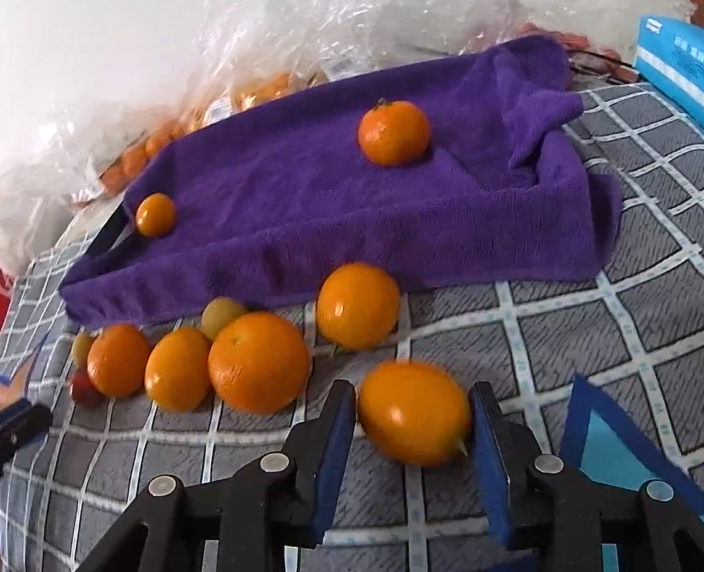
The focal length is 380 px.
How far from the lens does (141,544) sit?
5.2cm

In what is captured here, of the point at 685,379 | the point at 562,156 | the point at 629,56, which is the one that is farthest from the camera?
the point at 629,56

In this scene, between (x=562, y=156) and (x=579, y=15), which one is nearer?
(x=562, y=156)

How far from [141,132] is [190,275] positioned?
37.2 cm

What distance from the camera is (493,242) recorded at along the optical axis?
135mm

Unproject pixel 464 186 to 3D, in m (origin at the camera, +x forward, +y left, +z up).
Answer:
(0.179, -0.055, 0.050)

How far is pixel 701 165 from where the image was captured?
0.439 feet

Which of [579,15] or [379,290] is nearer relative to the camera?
[379,290]

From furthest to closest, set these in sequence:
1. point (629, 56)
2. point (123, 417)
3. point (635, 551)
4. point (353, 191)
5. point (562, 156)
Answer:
point (629, 56)
point (353, 191)
point (123, 417)
point (562, 156)
point (635, 551)

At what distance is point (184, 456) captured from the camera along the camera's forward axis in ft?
0.461

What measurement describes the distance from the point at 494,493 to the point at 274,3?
1.518ft

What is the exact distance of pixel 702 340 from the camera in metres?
0.088

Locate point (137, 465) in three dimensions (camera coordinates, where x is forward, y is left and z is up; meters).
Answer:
(0.143, 0.104, -0.081)

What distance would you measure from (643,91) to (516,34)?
13.5 centimetres

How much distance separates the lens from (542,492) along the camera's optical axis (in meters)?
0.060

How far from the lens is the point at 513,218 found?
129 mm

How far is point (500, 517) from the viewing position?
0.061 meters

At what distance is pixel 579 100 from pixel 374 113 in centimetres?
11.7

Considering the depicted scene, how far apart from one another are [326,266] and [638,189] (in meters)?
0.153

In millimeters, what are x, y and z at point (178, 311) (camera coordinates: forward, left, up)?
(193, 96, -13)

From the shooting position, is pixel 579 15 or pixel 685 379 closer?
pixel 685 379

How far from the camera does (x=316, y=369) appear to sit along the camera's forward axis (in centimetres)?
15.0

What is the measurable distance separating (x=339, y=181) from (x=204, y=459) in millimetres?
171
